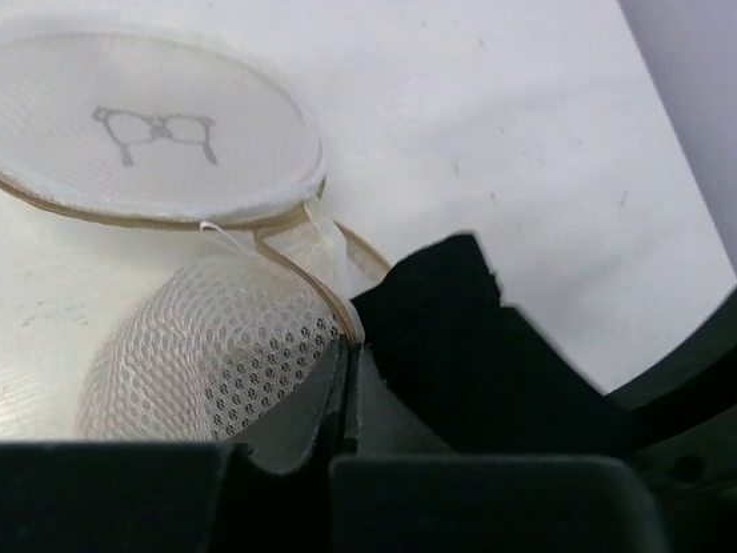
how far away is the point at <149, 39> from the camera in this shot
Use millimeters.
285 mm
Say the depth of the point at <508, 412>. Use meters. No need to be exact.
0.14 m
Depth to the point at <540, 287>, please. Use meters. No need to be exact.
0.38 m
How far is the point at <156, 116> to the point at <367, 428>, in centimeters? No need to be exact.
23 cm
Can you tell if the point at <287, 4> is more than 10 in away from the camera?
Yes
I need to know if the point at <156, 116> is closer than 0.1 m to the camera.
No
